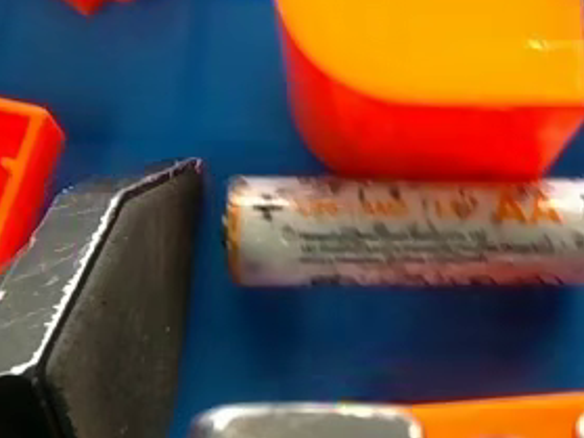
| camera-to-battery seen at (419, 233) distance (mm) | 105 |
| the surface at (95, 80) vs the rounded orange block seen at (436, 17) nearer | rounded orange block seen at (436, 17) |
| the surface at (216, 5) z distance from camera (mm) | 127 |
